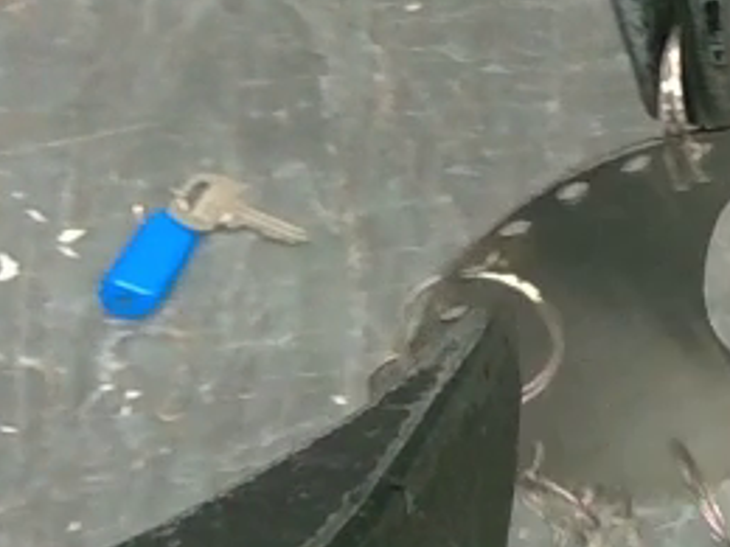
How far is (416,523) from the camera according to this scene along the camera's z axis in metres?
0.10

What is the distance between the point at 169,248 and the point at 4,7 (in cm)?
14.8

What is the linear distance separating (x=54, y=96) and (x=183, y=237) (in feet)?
0.30

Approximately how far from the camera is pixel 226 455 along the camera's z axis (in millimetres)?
451

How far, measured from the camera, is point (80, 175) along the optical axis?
0.51 m

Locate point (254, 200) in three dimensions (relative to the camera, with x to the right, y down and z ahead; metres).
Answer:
(-0.039, -0.028, 0.490)

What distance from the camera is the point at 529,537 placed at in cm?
41.2

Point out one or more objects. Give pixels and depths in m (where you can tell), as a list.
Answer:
- blue key (158, 253): 0.482 m
- keyring (546, 321)

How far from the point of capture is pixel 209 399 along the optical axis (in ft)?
1.51

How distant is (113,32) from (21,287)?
4.49 inches

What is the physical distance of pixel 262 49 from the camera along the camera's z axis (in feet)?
1.70

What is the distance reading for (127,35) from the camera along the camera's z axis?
53.7cm

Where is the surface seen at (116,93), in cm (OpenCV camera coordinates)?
(-9.5, -7.3, 52.5)

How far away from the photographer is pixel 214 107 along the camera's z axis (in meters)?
0.51
